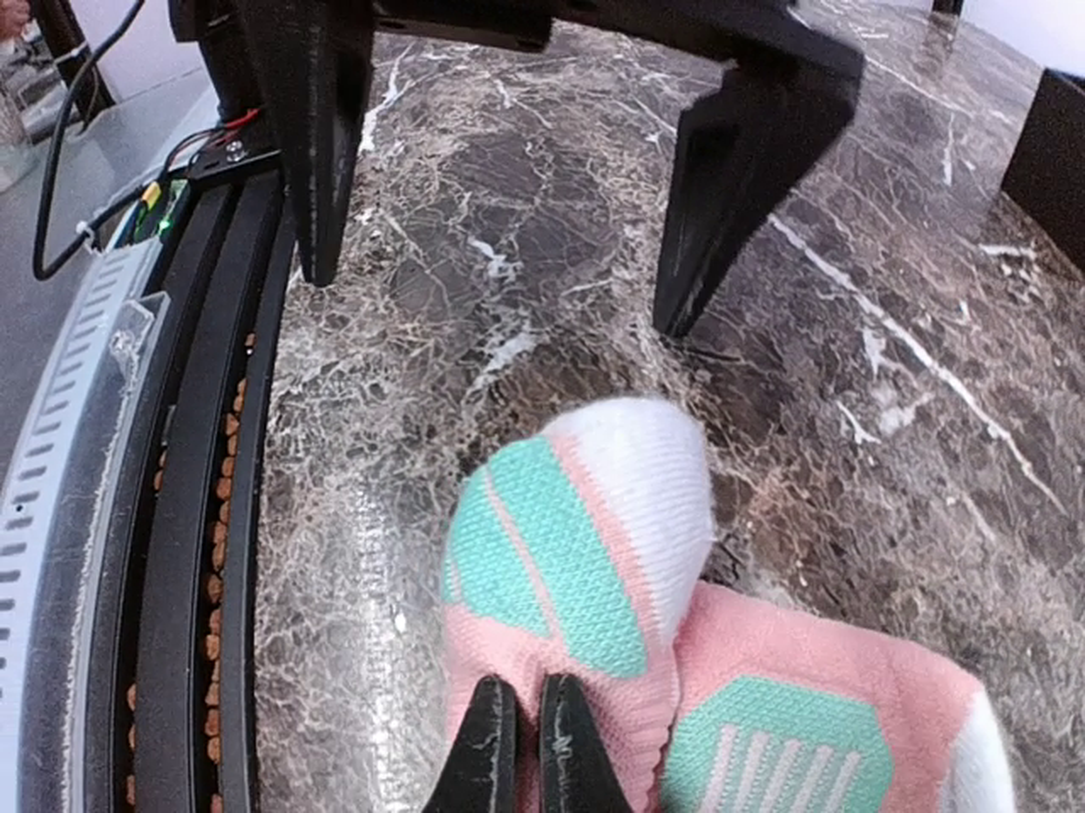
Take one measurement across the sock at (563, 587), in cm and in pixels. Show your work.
True size ~ 4.4 cm
Edges: (445, 562), (684, 613)
Size in the image = sqrt((684 - 445)**2 + (613 - 562)**2) = 244 px
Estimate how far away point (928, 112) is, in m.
0.281
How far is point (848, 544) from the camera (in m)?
0.134
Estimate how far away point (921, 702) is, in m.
0.089
